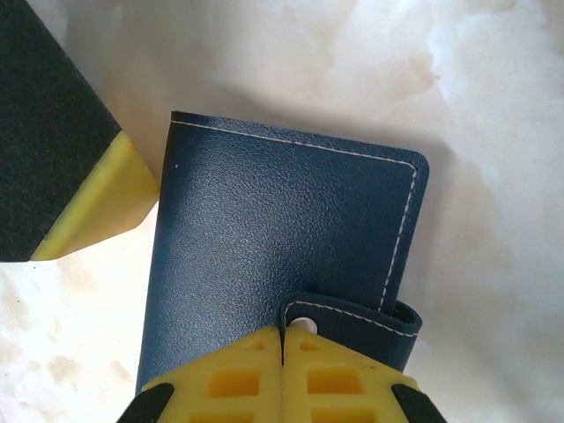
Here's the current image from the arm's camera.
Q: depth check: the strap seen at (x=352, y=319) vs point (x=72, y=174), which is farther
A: the strap seen at (x=352, y=319)
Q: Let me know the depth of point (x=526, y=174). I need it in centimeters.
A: ~9.4 cm
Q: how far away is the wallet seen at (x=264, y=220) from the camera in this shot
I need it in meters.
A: ~0.101 m
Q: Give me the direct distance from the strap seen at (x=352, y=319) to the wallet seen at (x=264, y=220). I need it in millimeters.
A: ~37 mm
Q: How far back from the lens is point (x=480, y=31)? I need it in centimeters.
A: ~9.2 cm
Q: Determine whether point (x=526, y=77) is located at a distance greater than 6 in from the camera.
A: no
